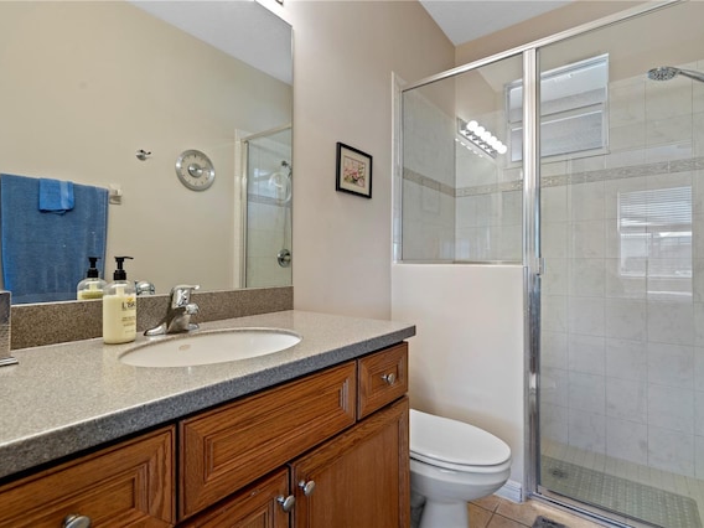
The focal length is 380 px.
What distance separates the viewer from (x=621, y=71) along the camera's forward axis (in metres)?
2.05

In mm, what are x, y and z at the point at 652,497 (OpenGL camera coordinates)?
(1393, -1083, -1749)

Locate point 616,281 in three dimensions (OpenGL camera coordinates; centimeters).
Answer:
(145, -10, -207)

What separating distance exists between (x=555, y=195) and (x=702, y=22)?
0.97 meters

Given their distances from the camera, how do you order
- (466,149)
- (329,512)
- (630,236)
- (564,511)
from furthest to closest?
(466,149) → (630,236) → (564,511) → (329,512)

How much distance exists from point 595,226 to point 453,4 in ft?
5.26

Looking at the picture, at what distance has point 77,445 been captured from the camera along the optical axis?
0.44 metres

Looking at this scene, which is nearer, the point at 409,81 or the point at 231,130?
the point at 231,130

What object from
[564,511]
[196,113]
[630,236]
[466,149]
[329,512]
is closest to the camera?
[329,512]

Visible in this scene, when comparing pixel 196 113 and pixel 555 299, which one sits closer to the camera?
pixel 196 113

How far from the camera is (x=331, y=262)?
1.70 metres

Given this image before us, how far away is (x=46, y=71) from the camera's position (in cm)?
88

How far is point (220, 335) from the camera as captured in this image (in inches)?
41.4

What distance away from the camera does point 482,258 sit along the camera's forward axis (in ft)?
7.04

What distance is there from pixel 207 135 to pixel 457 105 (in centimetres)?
167

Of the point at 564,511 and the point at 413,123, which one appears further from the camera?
the point at 413,123

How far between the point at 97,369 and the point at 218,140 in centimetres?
84

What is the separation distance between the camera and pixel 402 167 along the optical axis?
2.17 metres

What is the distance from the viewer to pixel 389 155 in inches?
82.3

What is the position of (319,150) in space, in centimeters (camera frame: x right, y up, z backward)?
(-14, 49, -162)

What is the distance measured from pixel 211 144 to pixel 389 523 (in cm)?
124

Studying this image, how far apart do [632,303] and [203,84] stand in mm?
2293

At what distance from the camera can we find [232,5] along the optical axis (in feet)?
4.26
